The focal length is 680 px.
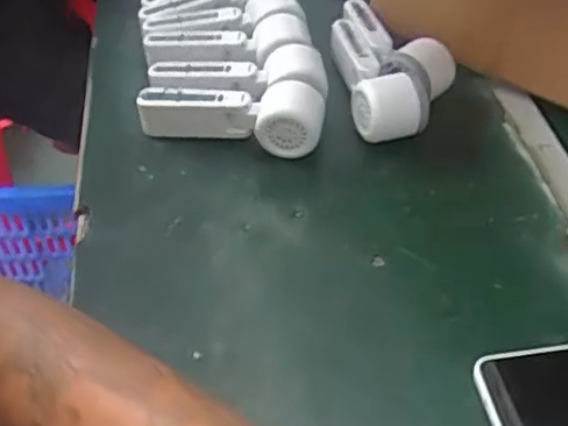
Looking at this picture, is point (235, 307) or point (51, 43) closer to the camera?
point (235, 307)

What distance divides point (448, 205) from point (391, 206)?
48mm

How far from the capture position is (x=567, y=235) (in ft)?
1.816

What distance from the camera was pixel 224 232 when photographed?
1.848 feet

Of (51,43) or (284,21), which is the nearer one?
(284,21)

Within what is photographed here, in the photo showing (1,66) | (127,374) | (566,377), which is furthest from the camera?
(1,66)

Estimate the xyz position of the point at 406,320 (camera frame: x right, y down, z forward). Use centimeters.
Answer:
(9.1, 8.0, 51.1)

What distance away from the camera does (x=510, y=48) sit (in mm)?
843

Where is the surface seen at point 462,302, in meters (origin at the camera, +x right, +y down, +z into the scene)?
(0.134, 0.067, 0.518)

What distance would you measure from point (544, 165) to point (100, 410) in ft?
1.594

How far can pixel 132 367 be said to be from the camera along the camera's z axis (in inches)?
12.92

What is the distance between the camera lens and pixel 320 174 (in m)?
0.607

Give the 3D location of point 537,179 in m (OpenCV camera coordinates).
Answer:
(0.214, -0.028, 0.588)

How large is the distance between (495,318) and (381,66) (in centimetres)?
27.0

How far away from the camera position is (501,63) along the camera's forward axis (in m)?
0.891

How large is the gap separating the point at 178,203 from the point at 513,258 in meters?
0.277

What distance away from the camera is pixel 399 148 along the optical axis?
2.062 feet

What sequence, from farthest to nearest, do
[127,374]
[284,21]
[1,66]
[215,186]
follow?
[1,66]
[284,21]
[215,186]
[127,374]

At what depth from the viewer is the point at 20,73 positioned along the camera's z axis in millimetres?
994

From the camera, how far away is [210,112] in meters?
0.614

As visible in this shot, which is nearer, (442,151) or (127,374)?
(127,374)

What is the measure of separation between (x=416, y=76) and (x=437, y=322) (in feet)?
0.777

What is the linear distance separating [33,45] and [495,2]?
0.647m
